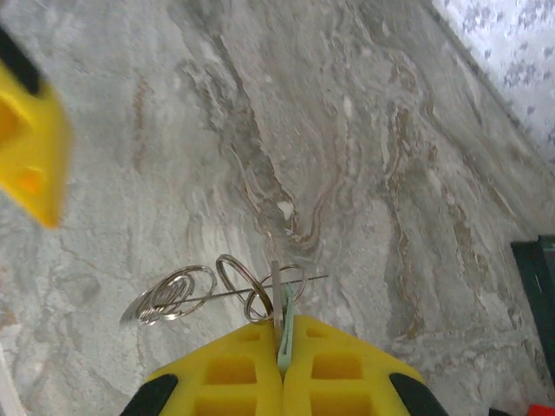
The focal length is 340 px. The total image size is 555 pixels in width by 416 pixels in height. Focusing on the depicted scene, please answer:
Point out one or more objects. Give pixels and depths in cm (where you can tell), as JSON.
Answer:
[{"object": "keyring", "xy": [178, 294]}, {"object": "key", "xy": [285, 320], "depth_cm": 8.1}]

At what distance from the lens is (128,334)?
1.009 ft

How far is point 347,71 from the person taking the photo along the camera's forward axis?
48.2cm

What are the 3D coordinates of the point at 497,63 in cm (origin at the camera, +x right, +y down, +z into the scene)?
(35.8, -23.7, 54.9)

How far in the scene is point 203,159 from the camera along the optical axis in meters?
0.383

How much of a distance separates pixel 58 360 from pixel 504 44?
0.713m

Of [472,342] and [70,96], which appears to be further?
[472,342]

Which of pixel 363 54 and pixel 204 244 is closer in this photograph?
pixel 204 244

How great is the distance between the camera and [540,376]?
15.88 inches

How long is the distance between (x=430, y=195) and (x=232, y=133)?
270 millimetres

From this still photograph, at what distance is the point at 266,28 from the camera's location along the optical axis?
469mm

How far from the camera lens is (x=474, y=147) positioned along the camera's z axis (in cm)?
49.9

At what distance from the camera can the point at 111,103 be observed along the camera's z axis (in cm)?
37.5

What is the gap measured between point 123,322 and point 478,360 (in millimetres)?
390

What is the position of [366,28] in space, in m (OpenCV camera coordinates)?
(0.136, -0.280, 0.522)

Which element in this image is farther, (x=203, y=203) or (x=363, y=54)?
(x=363, y=54)

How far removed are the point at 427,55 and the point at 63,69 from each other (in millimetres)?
516

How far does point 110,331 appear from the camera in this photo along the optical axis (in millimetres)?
305
